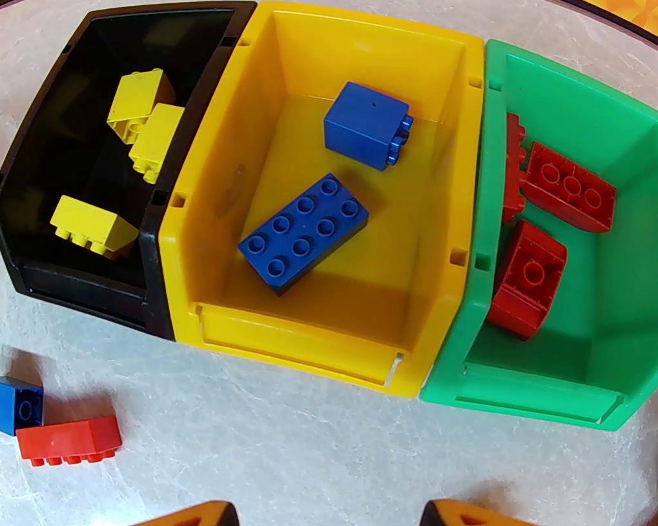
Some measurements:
**Question:** I'd like the distance from the camera to the black container @ (89,300). Tell me briefly.
**Answer:** The black container @ (89,300) has a depth from the camera of 8.0 inches.

**Question:** For this image, is the camera closer to the green container @ (546,390) or not, when compared with the spot at pixel (208,31)?
**Answer:** Yes

**Question:** What is the depth value of the yellow container @ (289,339)? Tell me briefly.
**Answer:** From the viewpoint of this photo, the yellow container @ (289,339) is 7.5 inches away.

**Question:** How much distance lies between the black container @ (89,300) and the yellow container @ (289,339), point to point? Tell me briefly.
**Answer:** Going straight from the black container @ (89,300) to the yellow container @ (289,339) covers 4.4 inches.

